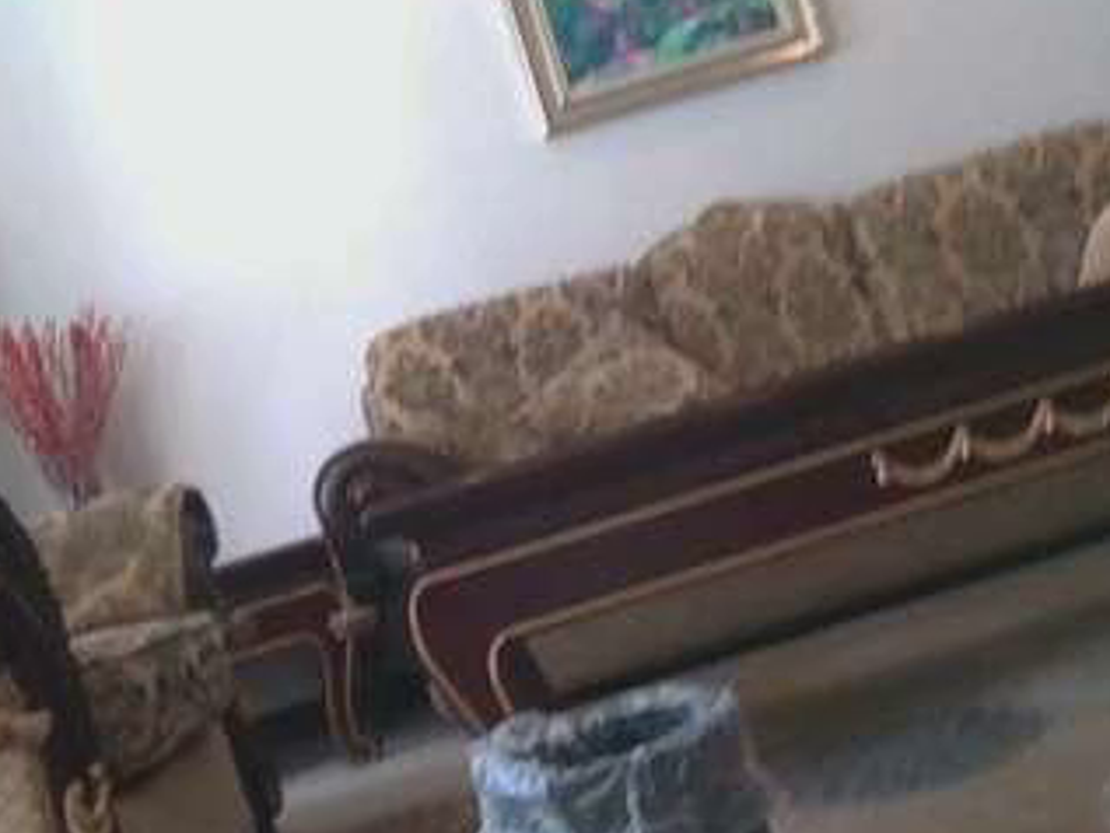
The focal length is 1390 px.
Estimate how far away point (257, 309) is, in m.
3.754
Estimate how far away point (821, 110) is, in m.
3.766
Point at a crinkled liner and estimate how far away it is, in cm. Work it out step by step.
Location: (628, 778)
Endpoints: (481, 804), (748, 761)
Apparent size = √((748 − 481)² + (804 − 761)²) = 270 px
Physical size ≈ 21.2 cm
Depth = focal length × physical size ÷ apparent size = 1390 × 21.2 ÷ 270 = 109.1 cm
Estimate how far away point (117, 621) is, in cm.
221.4
